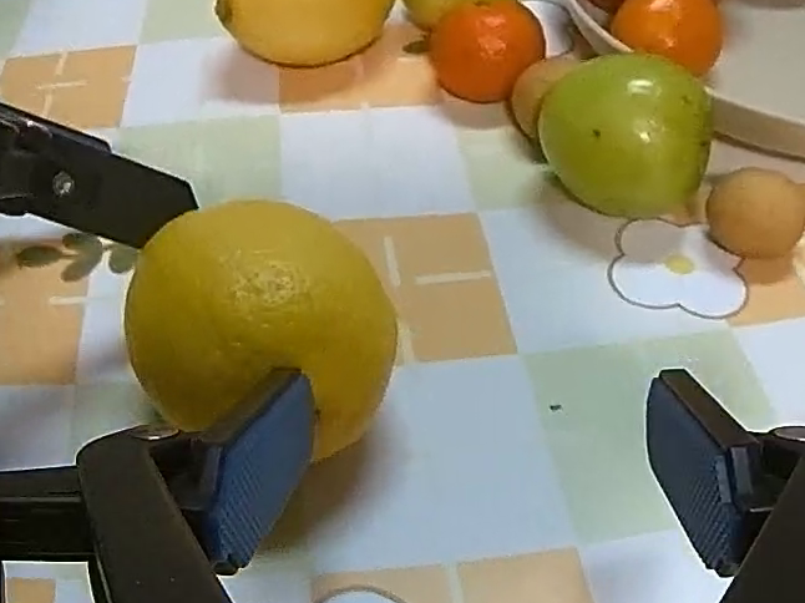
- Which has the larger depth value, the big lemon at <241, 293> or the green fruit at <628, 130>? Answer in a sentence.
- In terms of distance to the camera, between the big lemon at <241, 293> and the green fruit at <628, 130> the larger belongs to the green fruit.
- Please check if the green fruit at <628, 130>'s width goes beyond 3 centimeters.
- yes
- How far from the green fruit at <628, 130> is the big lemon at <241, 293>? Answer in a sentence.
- Measured point to point, the big lemon at <241, 293> and the green fruit at <628, 130> are 12.5 centimeters apart.
